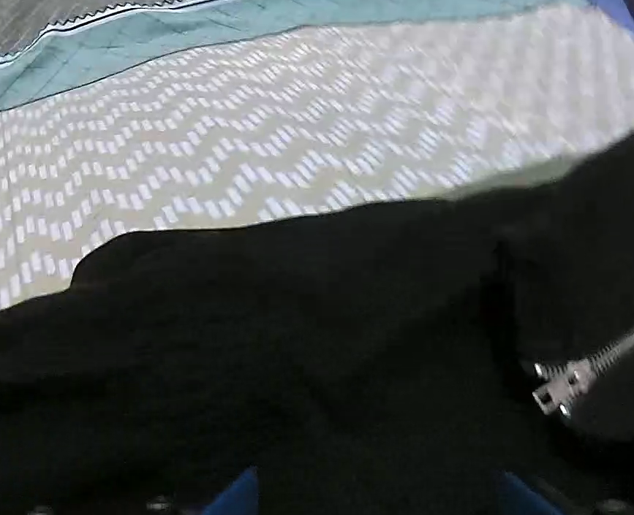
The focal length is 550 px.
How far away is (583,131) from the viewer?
0.351 m

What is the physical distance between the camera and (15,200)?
28.7cm

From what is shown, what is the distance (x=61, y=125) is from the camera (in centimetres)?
35.0

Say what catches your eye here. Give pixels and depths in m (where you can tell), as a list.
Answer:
- patterned bedspread [156,142]: 0.324 m
- black pants [301,375]

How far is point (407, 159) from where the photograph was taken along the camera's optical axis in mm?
305

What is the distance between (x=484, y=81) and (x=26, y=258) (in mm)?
341

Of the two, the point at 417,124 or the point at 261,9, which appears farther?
the point at 261,9

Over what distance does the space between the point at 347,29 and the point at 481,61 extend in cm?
12.6

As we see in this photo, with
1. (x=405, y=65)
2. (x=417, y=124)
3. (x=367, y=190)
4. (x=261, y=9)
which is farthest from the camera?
(x=261, y=9)

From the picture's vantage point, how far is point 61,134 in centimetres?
34.1

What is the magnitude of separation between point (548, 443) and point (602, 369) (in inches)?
1.41

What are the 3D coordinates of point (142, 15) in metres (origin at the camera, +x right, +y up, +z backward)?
(-0.164, 0.228, -0.455)

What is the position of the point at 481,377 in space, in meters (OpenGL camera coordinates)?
(0.057, -0.041, -0.181)

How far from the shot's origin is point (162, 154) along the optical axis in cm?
31.2

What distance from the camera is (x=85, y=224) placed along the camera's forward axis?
268 mm

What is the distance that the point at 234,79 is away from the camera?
15.00 inches

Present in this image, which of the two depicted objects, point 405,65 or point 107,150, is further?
point 405,65

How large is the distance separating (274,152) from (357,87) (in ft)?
0.368
